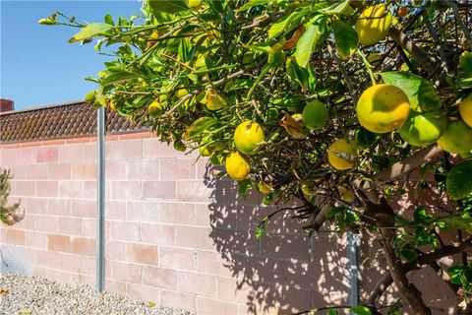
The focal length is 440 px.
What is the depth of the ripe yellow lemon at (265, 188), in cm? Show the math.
Opposite edges: (258, 183), (271, 191)
Physical size ≈ 5.2 cm
Size in the image = √((271 − 258)² + (191 − 183)²) = 15 px
Distance from the camera = focal length × physical size ÷ size in the image = 440 × 5.2 ÷ 15 = 152.5 cm
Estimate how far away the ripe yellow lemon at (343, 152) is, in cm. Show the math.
Opposite edges: (341, 138), (341, 170)
Physical size ≈ 6.8 cm
Size in the image = 170 − 138 = 32 px
Distance from the camera = focal length × physical size ÷ size in the image = 440 × 6.8 ÷ 32 = 93.5 cm
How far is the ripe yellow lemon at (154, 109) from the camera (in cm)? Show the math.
Opposite edges: (155, 100), (155, 116)
Physical size ≈ 4.6 cm
Size in the image = 116 − 100 = 16 px
Distance from the camera = focal length × physical size ÷ size in the image = 440 × 4.6 ÷ 16 = 126.5 cm
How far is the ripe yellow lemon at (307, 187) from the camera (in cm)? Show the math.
Opposite edges: (308, 179), (308, 196)
Physical size ≈ 5.7 cm
Size in the image = 196 − 179 = 17 px
Distance from the camera = focal length × physical size ÷ size in the image = 440 × 5.7 ÷ 17 = 147.5 cm
